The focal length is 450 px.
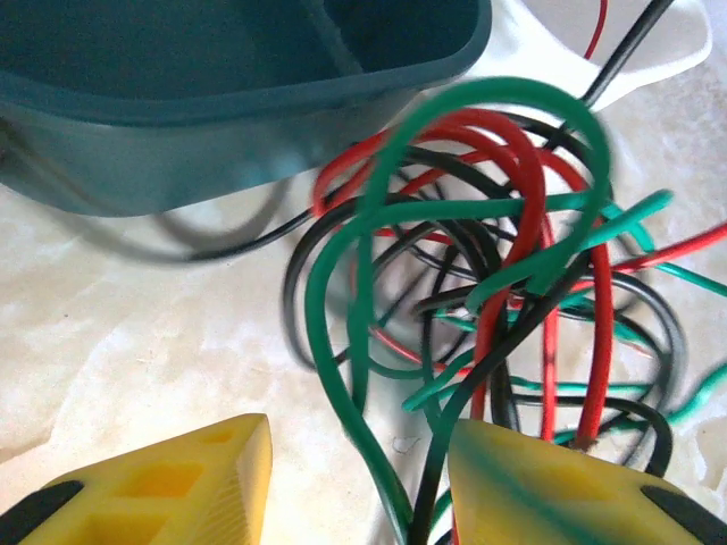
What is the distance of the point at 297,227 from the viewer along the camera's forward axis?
161 mm

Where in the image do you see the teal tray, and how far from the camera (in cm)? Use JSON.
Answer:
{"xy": [228, 149], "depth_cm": 10.5}

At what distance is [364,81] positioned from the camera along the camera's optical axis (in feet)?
0.340

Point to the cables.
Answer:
(489, 285)

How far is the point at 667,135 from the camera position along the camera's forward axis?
30.6 cm

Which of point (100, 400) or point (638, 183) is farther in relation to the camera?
point (638, 183)

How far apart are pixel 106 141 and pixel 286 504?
0.107 metres

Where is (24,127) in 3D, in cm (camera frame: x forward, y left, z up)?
(7.8, 5.9, 2.6)

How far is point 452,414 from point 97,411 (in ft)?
0.305

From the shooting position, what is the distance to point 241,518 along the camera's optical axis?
2.78 inches

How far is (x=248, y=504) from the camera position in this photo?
0.243 feet

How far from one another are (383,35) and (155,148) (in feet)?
0.401

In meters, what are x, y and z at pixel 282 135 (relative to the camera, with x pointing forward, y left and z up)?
(0.112, 0.019, 0.035)

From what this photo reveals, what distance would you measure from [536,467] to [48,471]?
0.114 metres

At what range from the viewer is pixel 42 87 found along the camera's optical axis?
7.1 cm

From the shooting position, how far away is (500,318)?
9.3 cm

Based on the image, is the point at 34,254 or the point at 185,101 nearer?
the point at 185,101

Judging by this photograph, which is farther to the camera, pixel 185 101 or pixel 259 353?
pixel 259 353

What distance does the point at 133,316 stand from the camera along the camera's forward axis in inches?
5.08
